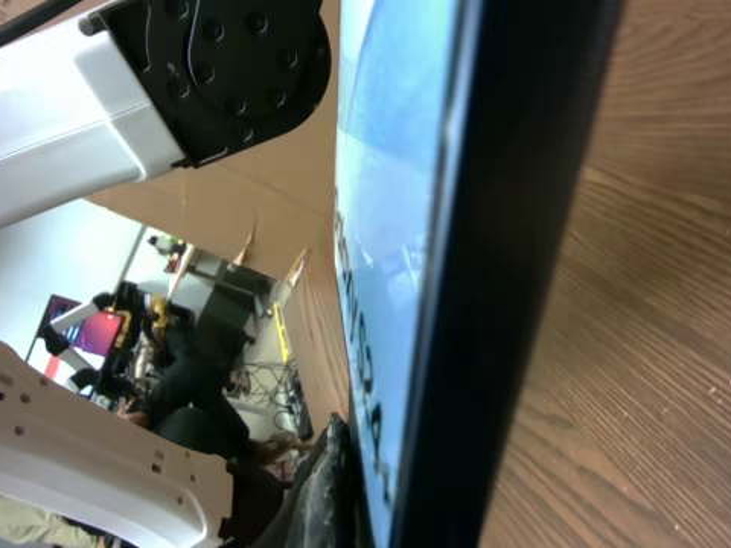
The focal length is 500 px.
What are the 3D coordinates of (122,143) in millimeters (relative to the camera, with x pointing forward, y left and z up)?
(186, 90, 49)

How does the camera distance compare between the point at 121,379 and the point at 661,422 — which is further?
the point at 121,379

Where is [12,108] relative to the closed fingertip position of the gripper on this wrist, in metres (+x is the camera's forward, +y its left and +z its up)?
(0.084, 0.129, 0.094)

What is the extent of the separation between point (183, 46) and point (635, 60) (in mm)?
376

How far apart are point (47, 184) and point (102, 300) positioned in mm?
2515

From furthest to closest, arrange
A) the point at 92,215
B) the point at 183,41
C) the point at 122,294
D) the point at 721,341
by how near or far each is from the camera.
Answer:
the point at 92,215, the point at 122,294, the point at 721,341, the point at 183,41

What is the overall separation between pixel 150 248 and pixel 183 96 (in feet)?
13.063

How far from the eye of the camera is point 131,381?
106.41 inches

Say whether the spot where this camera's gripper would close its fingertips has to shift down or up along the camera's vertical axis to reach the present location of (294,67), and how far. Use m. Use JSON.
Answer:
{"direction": "up", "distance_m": 0.107}

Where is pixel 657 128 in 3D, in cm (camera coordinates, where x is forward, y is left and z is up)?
(35.0, -21.3, 10.6)

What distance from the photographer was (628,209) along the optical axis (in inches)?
13.65

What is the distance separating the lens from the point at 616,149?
37.7cm

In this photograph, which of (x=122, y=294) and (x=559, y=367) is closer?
(x=559, y=367)

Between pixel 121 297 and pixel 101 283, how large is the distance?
1322 mm

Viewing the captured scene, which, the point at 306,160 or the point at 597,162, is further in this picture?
the point at 306,160

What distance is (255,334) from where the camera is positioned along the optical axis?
13.046 ft

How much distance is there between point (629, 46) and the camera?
407mm

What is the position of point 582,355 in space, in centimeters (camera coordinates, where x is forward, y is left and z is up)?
(33.6, -15.0, -5.6)

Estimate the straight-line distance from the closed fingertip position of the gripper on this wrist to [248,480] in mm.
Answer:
346

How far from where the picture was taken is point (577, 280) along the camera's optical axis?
1.195ft

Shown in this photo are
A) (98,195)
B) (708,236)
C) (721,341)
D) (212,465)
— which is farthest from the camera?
(98,195)

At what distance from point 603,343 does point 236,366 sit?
3768 millimetres

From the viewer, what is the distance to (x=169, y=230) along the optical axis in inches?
33.76

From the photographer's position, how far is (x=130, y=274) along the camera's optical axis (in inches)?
147.06

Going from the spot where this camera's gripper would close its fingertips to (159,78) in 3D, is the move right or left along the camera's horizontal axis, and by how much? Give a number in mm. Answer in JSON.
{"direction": "left", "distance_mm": 73}

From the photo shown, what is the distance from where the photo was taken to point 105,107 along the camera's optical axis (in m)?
0.178

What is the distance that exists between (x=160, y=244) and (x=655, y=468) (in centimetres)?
400.5
